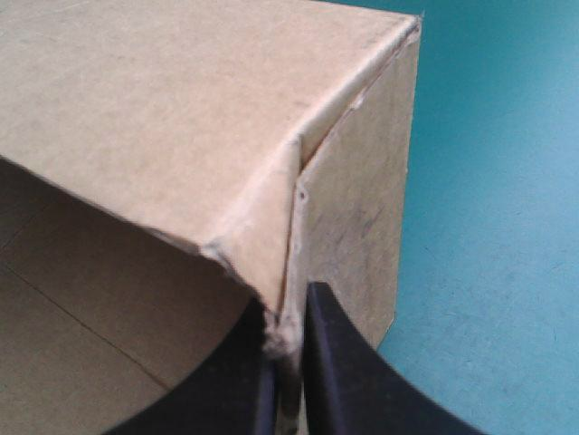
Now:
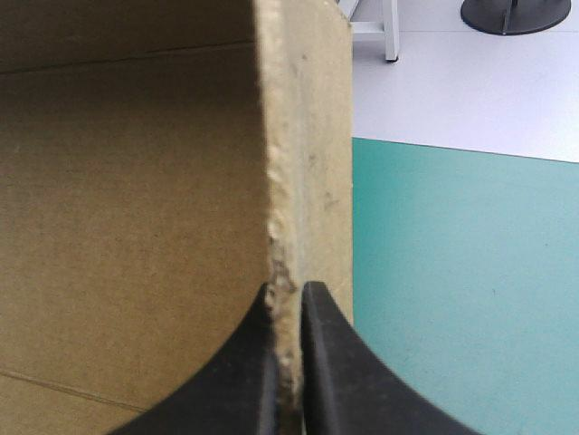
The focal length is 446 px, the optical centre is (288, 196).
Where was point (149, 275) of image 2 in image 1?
out of view
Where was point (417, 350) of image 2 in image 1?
[566, 239]
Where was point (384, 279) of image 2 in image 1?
[517, 129]
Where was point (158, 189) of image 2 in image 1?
out of view
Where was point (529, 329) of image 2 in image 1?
out of view
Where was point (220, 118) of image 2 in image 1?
out of view
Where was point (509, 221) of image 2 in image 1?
out of view
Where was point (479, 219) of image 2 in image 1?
out of view
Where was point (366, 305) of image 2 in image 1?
[480, 160]
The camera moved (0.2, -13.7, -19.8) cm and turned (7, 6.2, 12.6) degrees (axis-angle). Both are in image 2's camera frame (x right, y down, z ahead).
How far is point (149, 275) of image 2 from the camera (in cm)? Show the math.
In image 1: out of view, so can't triangulate
Depth ≈ 24.0 cm
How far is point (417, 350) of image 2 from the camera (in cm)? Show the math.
In image 1: (566, 239)
Lens distortion: small
With the camera's turn undone = (566, 239) rotated by (-7, -6.2, -12.6) degrees = (514, 236)
Disparity in y = 236 - 350 = -114 px
Pixels from centre = 236 - 196 = 40 px
Depth = (focal length · move down - pixels from centre · move ahead) / disparity = (446 · (-13.7) - 40 · (-19.8)) / (-114) = (-6110.2 - (-792)) / (-114) = -5318.2 / (-114) = 46.7 cm
